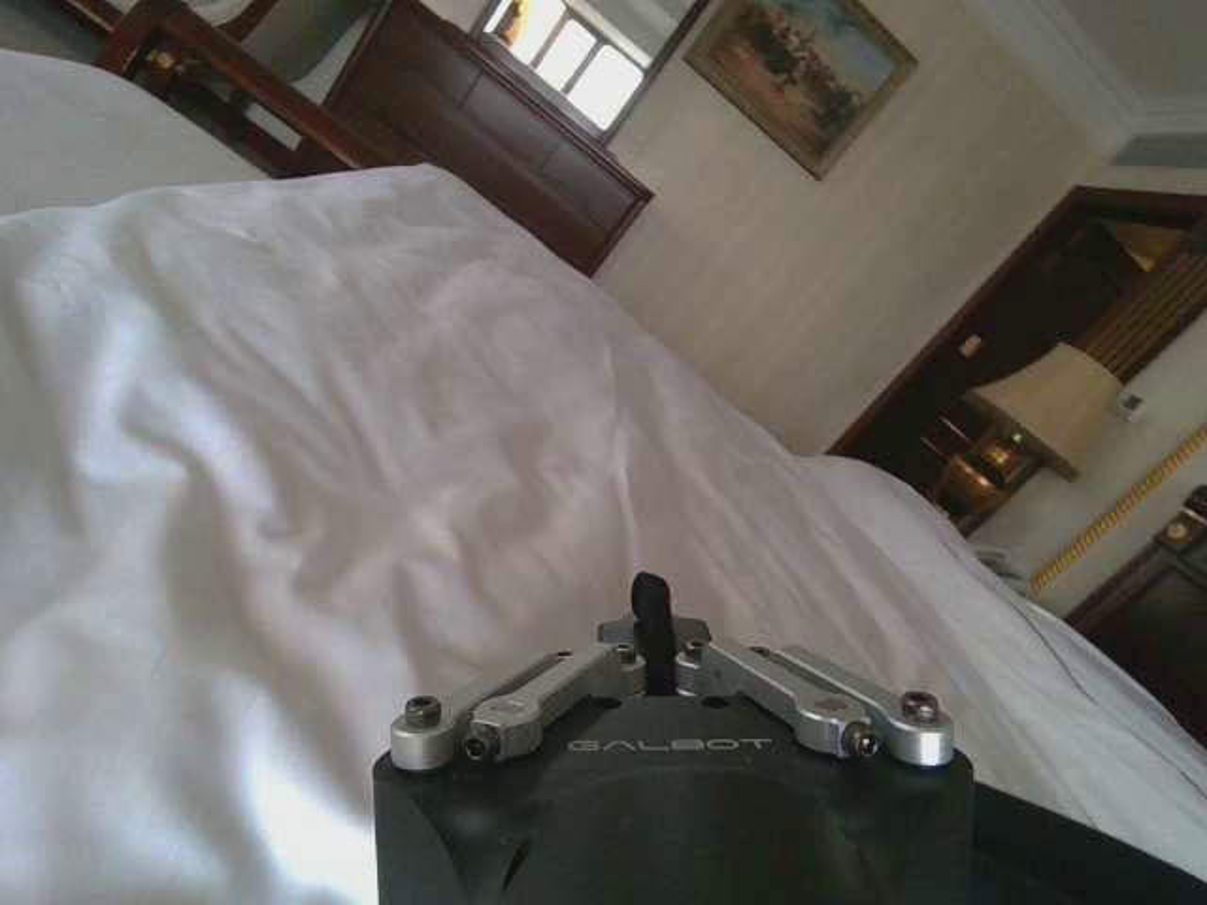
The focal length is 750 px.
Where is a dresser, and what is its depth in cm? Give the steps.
Location: (417, 89)
Edges: (359, 43), (616, 240)
Apparent size = √((616 - 359)² + (240 - 43)²) = 324 px
True size ≈ 115.1 cm
Depth = focal length · true size / apparent size = 750 · 115.1 / 324 = 266.4 cm
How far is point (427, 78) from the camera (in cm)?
267.6
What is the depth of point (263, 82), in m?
1.317
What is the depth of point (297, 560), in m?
0.292
